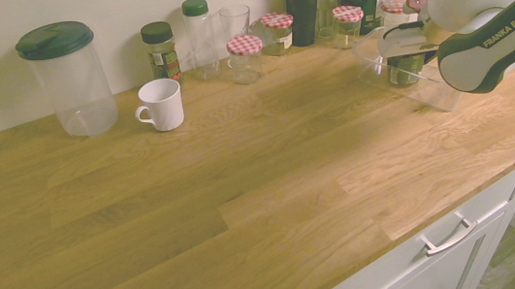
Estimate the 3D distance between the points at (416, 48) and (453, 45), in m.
0.20
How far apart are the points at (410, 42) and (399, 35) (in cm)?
3.0
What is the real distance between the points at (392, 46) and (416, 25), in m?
0.06
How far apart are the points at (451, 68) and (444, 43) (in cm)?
4.0
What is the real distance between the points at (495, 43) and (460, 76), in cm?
7.3
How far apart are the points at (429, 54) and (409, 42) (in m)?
0.14
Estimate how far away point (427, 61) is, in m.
0.83
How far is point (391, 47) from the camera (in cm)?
70.8
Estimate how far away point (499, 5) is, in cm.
55.8
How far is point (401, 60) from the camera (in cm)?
79.7
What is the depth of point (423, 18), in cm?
67.1
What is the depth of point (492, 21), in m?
0.48
